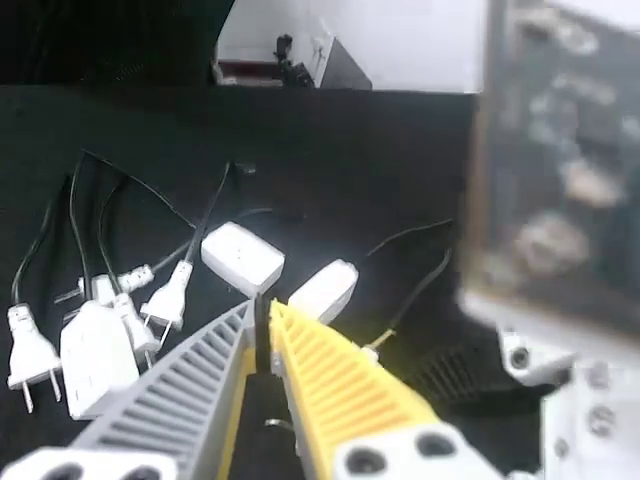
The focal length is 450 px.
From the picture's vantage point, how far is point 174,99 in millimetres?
407

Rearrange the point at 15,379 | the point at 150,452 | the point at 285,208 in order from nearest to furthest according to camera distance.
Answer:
the point at 150,452, the point at 15,379, the point at 285,208

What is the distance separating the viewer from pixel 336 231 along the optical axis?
1.128 ft

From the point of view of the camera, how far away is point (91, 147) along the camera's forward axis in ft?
1.137

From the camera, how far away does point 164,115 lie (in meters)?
0.390

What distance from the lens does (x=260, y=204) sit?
34.5 centimetres

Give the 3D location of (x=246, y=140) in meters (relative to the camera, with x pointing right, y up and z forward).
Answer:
(-0.054, 0.080, 0.391)

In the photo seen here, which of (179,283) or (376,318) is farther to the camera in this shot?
(376,318)

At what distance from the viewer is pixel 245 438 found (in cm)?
23.3

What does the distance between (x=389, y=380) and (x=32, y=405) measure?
205 mm

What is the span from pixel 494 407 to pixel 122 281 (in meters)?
0.213

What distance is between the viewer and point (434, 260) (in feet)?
1.135

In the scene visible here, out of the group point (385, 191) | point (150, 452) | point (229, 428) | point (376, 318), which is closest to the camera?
point (150, 452)

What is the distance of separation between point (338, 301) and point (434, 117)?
0.952 ft

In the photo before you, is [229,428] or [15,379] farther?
[15,379]

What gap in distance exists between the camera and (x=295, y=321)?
11.0 centimetres

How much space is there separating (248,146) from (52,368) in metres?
0.228

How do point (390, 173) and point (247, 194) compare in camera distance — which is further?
point (390, 173)

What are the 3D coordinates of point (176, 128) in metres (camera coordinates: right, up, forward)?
(-0.111, 0.088, 0.382)

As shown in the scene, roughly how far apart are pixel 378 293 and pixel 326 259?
4.3 centimetres

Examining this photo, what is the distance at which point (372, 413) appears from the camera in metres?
0.080

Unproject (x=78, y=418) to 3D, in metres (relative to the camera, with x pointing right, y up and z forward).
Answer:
(-0.107, -0.086, 0.212)

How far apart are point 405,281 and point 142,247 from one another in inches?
7.14
